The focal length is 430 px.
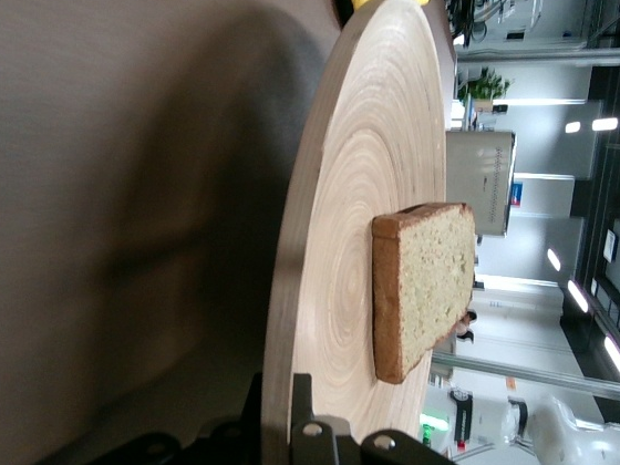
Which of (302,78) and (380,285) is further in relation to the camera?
(380,285)

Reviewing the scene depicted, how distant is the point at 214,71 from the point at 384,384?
0.239 metres

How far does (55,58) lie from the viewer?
0.316 ft

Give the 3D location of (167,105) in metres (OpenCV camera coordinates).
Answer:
(-0.044, -0.039, 0.133)

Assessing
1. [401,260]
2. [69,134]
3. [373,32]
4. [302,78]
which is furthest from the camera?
[401,260]

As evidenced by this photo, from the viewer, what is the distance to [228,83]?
164mm

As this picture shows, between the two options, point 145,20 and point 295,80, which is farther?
point 295,80

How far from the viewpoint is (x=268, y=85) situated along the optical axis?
19.6 cm

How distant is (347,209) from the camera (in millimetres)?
223

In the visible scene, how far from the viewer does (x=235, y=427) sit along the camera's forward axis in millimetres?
119

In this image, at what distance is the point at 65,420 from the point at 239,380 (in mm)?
93

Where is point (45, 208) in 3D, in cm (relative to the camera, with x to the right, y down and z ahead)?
(-6.0, -0.5, 9.7)

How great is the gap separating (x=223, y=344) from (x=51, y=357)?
0.266 ft

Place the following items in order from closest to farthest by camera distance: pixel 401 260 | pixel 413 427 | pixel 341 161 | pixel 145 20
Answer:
pixel 145 20, pixel 341 161, pixel 401 260, pixel 413 427

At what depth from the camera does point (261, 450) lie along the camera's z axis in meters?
0.108

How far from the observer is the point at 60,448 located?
0.346ft

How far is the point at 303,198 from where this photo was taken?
115mm

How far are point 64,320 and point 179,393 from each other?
0.198ft

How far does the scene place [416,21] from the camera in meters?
0.216

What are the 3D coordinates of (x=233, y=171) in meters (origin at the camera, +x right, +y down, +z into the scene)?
(-0.031, -0.025, 0.173)

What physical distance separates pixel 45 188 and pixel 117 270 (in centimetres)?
3.1

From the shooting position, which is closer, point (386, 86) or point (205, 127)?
point (205, 127)

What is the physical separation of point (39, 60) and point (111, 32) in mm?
24
